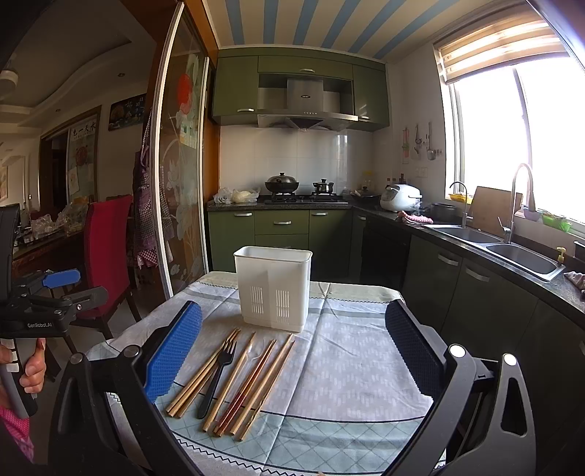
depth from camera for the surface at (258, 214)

about 1.91 metres

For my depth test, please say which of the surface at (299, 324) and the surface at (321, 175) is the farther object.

the surface at (321, 175)

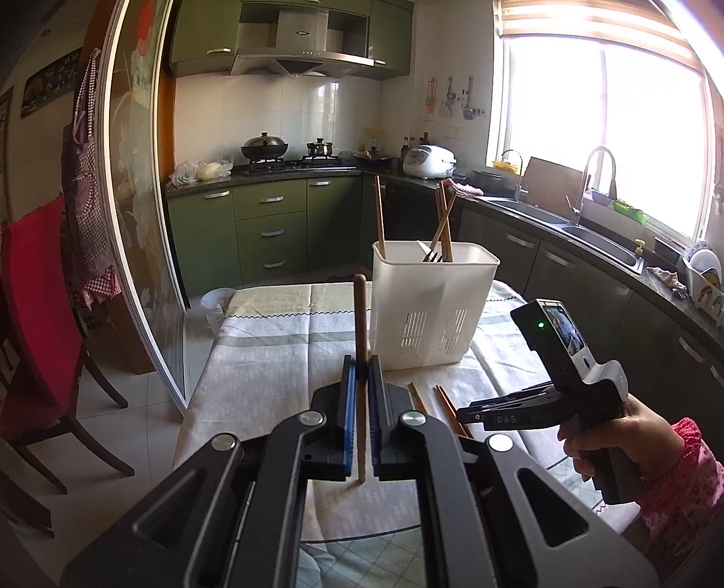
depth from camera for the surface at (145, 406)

about 0.95 metres

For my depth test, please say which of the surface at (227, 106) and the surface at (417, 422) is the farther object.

the surface at (227, 106)

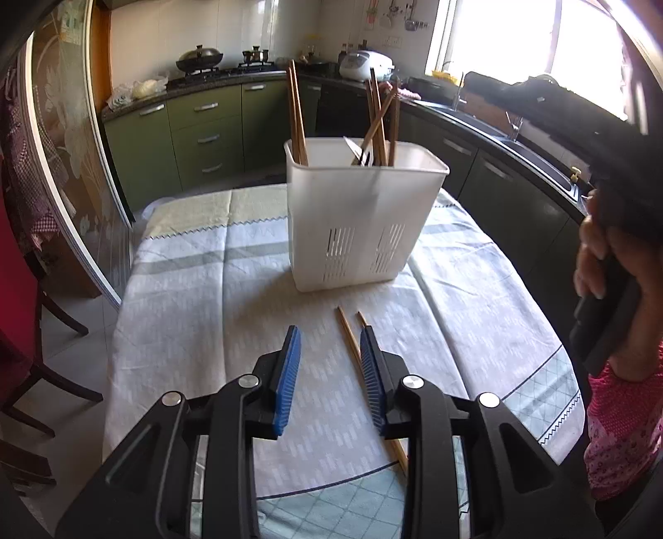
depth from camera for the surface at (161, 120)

about 1.05 metres

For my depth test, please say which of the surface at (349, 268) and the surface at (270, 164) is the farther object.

the surface at (270, 164)

